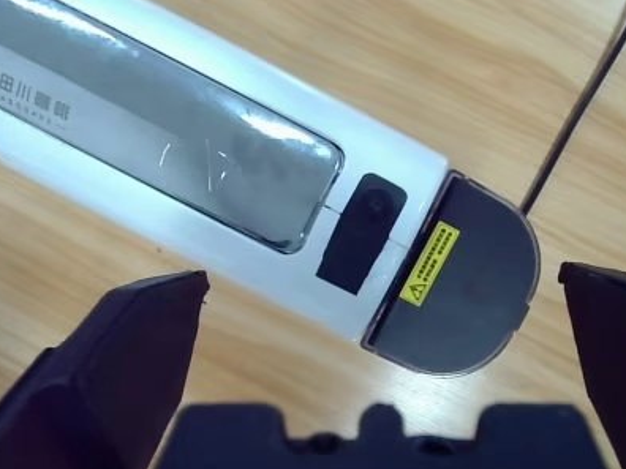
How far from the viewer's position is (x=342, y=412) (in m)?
0.400

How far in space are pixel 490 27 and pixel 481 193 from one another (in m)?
0.241

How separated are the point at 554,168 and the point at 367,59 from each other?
18.6 centimetres

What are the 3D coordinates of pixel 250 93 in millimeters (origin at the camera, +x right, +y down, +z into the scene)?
(-25, -57, 209)

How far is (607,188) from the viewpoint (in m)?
0.387

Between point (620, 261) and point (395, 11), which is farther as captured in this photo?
point (395, 11)

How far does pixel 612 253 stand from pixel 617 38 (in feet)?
0.607

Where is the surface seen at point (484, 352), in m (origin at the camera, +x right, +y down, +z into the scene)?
(0.089, 0.061, 0.231)

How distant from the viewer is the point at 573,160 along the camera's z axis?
1.289ft

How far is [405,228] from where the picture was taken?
18.8 cm

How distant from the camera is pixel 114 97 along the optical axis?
0.685 ft

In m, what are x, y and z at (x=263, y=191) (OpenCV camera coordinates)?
(-0.020, -0.017, 0.199)

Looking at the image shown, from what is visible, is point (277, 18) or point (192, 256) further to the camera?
point (277, 18)

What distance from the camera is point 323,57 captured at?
1.400ft

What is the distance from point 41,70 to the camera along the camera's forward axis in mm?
209

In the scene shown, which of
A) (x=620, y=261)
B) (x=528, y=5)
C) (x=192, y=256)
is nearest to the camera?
(x=192, y=256)

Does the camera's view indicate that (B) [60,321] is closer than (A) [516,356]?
No

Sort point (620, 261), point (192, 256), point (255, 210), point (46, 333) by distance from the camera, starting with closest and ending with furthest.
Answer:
point (255, 210)
point (192, 256)
point (620, 261)
point (46, 333)

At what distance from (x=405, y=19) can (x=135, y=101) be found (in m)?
0.291

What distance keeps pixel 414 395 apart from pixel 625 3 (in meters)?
0.386

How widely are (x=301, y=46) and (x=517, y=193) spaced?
0.735 ft

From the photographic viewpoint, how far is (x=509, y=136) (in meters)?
0.402

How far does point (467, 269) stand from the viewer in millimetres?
235
